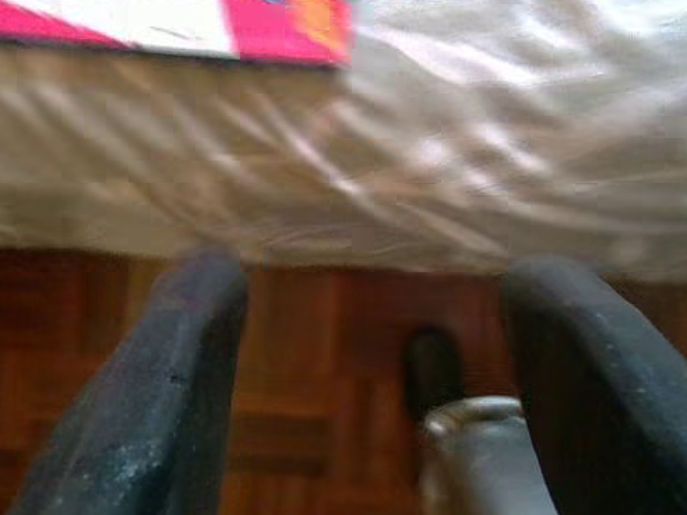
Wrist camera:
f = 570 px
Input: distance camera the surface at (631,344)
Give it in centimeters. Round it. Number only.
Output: 7
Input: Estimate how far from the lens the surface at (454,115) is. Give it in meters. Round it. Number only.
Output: 0.28
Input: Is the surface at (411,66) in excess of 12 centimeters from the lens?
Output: yes
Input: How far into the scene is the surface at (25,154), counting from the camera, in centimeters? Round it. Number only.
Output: 29
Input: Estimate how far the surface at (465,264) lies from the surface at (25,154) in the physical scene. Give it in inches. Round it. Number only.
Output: 10
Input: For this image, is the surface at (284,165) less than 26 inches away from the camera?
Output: yes
